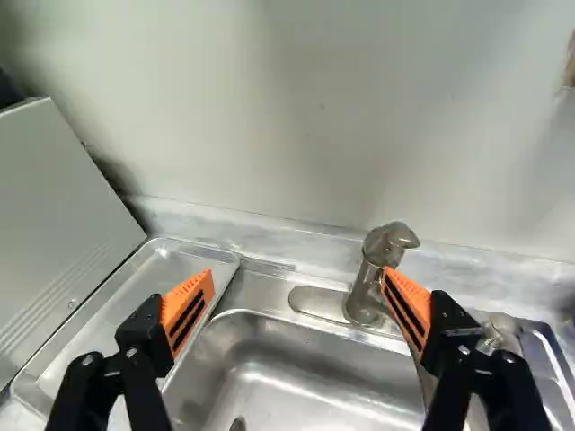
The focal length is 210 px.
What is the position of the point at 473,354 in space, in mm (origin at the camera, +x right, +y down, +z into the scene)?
(87, 63, 103)

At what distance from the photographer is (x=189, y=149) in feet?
1.23

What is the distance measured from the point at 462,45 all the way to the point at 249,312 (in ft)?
1.51

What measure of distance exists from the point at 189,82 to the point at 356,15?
226 millimetres

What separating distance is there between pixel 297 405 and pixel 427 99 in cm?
58.3

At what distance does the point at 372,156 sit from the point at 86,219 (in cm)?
48.2

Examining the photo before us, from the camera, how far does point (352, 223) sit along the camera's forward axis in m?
0.39

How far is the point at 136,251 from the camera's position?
0.47m

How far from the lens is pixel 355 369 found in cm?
40.7

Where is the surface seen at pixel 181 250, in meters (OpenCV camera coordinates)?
(-0.266, 0.059, 0.497)

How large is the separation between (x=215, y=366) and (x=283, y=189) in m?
0.37

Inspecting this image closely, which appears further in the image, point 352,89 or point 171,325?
point 352,89

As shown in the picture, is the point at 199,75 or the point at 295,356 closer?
the point at 199,75

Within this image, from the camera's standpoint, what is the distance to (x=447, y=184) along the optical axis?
30.0cm

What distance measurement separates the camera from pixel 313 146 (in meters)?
0.31

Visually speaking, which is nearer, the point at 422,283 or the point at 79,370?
the point at 79,370

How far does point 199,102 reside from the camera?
31.2cm

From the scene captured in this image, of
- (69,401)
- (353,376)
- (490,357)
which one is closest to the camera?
(69,401)

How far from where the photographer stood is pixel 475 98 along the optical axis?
9.00 inches

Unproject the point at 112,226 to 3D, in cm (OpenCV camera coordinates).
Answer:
(-35.5, 0.2, 41.2)

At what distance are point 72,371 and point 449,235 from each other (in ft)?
1.47

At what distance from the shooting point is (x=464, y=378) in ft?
0.30

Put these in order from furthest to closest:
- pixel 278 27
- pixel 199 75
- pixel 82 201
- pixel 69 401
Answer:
pixel 82 201 → pixel 199 75 → pixel 278 27 → pixel 69 401
